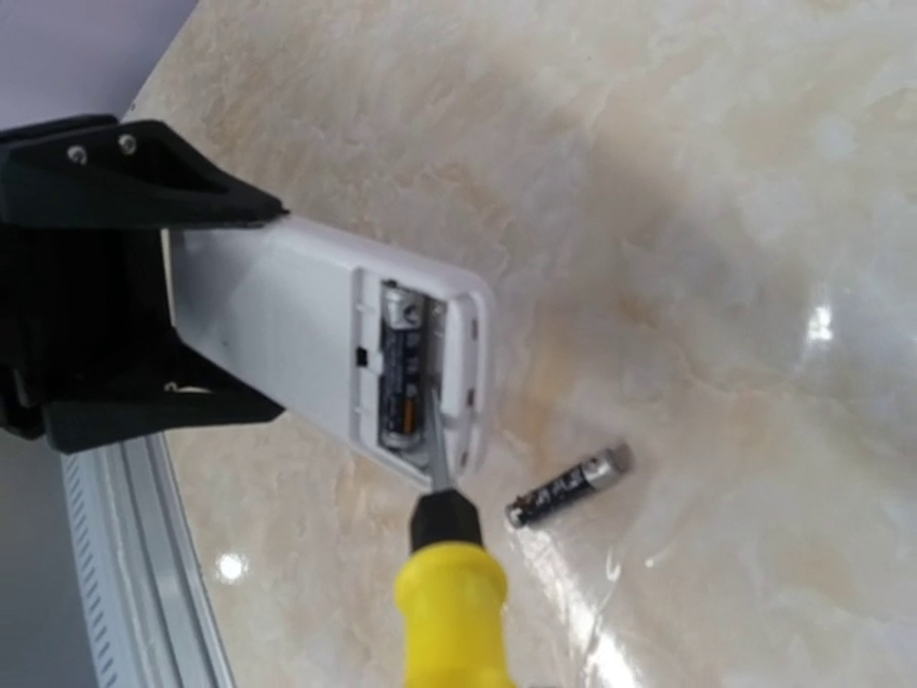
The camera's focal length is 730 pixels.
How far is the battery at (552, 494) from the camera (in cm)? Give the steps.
True span ≈ 4.6 cm
Opposite edges: (508, 517), (631, 455)
Apparent span = √((631 - 508)² + (517 - 455)²) = 138 px
Distance from the camera = focal length · true span / apparent span = 730 · 4.6 / 138 = 24.3 cm
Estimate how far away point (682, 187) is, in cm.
24.0
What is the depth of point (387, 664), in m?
0.267
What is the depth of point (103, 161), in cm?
20.5
